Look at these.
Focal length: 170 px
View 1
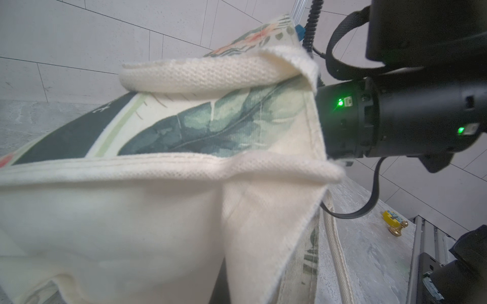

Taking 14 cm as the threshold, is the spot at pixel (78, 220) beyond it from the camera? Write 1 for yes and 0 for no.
0
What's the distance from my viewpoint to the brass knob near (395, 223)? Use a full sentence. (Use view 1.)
Seen from the camera, the brass knob near (395, 223) lies at a depth of 45.9 cm.
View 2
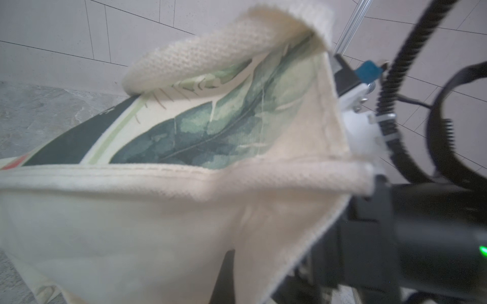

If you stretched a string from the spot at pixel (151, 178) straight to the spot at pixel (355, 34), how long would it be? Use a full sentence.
The actual distance between the spot at pixel (151, 178) and the spot at pixel (355, 34) is close to 99.0 cm.
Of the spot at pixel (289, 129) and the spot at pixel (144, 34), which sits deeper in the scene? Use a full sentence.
Of the spot at pixel (289, 129) and the spot at pixel (144, 34), the more distant from the viewpoint is the spot at pixel (144, 34).
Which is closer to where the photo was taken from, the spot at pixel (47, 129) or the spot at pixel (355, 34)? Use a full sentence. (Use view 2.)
For the spot at pixel (47, 129) versus the spot at pixel (355, 34), closer to the camera is the spot at pixel (47, 129).
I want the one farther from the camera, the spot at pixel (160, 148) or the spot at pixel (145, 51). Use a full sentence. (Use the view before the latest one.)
For the spot at pixel (160, 148) versus the spot at pixel (145, 51), the deeper object is the spot at pixel (145, 51).
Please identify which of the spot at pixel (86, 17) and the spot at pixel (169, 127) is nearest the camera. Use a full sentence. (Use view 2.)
Between the spot at pixel (86, 17) and the spot at pixel (169, 127), the one that comes first in depth is the spot at pixel (169, 127).
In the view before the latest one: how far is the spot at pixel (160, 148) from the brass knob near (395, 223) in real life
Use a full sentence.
The brass knob near (395, 223) and the spot at pixel (160, 148) are 62.6 cm apart.
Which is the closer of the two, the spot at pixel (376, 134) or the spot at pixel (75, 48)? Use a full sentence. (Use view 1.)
Of the spot at pixel (376, 134) and the spot at pixel (75, 48), nearest the camera position is the spot at pixel (376, 134).
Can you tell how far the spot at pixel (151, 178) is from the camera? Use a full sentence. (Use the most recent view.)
The distance between the lens and the spot at pixel (151, 178) is 8.1 cm.
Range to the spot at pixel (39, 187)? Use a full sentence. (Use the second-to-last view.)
The estimated depth of the spot at pixel (39, 187) from the camera is 8.1 cm.
